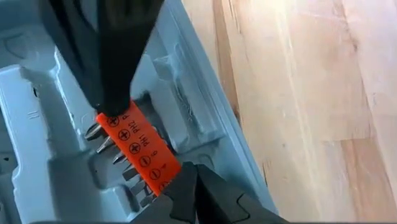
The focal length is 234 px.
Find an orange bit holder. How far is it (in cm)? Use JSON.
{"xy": [141, 147], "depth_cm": 10.4}
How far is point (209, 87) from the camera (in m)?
0.112
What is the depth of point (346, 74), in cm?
15.4
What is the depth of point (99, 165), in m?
0.113
